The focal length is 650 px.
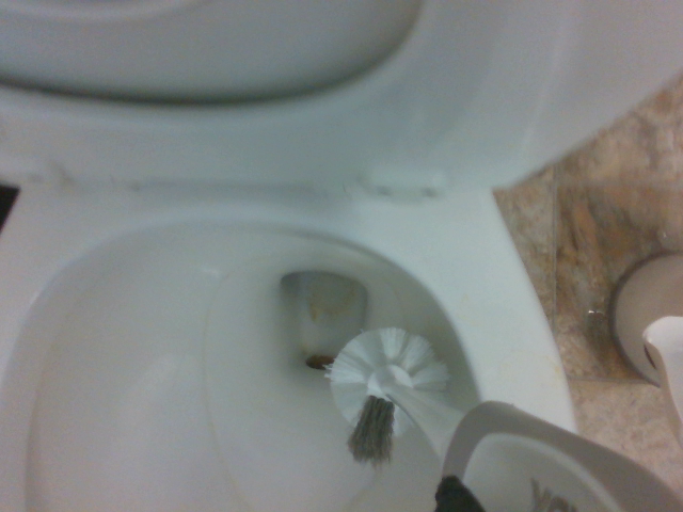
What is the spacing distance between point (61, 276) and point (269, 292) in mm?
221

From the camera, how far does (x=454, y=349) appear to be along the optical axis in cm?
33.1

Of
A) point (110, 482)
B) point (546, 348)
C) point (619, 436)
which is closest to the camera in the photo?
point (546, 348)

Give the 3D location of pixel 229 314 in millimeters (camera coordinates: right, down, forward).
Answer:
(-89, 51, 511)

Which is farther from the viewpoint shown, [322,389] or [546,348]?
[322,389]

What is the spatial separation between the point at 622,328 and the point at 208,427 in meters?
0.40

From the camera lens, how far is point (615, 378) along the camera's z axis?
63.9cm

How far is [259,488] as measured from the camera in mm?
497

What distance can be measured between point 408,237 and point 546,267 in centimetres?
37.1

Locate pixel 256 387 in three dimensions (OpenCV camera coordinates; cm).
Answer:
(-7.0, 11.3, 52.8)

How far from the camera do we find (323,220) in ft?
1.04

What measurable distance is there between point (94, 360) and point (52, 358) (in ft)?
0.12

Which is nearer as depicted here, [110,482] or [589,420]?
[110,482]

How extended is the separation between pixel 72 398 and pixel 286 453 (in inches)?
6.83

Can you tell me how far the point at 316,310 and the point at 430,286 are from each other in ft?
0.88

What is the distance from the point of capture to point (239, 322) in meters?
0.52

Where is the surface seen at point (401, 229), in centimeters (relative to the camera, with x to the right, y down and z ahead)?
(3.0, -1.0, 32.8)

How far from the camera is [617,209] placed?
2.131 feet

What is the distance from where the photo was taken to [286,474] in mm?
502

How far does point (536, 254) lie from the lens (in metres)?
0.66

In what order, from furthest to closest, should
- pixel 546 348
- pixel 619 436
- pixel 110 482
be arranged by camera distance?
pixel 619 436
pixel 110 482
pixel 546 348

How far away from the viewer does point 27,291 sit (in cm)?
33.1
